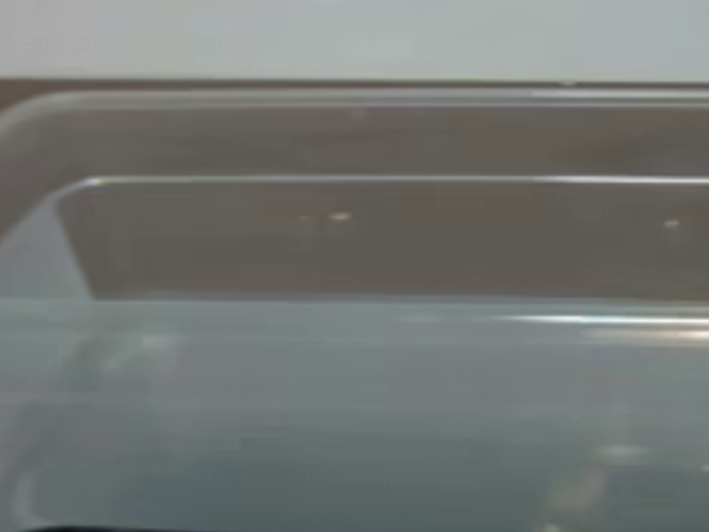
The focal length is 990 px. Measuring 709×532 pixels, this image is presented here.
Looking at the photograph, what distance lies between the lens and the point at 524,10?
594 millimetres

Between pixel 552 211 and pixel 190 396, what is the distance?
0.153 metres

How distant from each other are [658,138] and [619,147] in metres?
0.015

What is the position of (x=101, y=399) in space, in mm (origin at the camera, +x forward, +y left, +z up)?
(290, 65, -36)

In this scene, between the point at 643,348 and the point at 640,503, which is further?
the point at 640,503

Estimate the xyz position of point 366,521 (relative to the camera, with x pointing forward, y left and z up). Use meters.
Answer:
(0.298, -0.005, -0.075)

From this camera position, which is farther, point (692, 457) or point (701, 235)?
point (701, 235)

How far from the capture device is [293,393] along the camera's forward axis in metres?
0.272

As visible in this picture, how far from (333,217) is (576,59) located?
27.8 centimetres

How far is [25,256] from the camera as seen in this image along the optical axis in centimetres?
37.4

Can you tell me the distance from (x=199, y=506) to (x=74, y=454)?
0.038 meters

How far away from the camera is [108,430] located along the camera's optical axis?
299 millimetres

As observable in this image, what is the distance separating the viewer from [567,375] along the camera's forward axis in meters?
0.245

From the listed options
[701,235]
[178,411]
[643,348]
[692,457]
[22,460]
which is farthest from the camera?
[701,235]

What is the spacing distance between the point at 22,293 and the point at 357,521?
14.8cm

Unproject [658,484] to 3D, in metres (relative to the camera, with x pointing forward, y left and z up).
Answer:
(0.266, -0.084, -0.061)

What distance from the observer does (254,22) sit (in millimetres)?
653

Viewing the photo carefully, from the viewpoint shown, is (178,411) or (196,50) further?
(196,50)

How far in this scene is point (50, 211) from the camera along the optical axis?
385mm

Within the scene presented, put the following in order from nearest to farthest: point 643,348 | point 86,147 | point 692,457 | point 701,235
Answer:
point 643,348
point 692,457
point 701,235
point 86,147

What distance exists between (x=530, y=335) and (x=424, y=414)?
45 mm

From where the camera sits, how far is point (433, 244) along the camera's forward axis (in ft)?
1.275

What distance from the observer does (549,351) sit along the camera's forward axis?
0.240 metres
